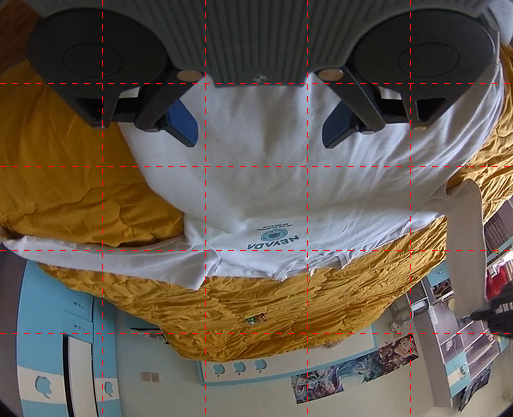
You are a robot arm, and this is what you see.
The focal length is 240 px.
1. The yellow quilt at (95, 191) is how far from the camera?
221 mm
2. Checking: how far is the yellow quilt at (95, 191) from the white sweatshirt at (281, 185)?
210 mm
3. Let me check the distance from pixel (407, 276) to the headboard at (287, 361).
1222 mm
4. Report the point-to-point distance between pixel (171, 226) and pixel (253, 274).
290 mm
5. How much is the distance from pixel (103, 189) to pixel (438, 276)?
2452 mm
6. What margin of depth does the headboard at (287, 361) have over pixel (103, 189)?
1438 mm
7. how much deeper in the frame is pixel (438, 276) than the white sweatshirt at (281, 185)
1432 mm
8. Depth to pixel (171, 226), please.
314 mm
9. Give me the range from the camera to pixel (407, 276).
1093 mm
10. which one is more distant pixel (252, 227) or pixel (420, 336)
pixel (420, 336)
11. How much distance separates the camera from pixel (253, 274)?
545 mm
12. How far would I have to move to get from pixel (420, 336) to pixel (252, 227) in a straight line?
2454 mm
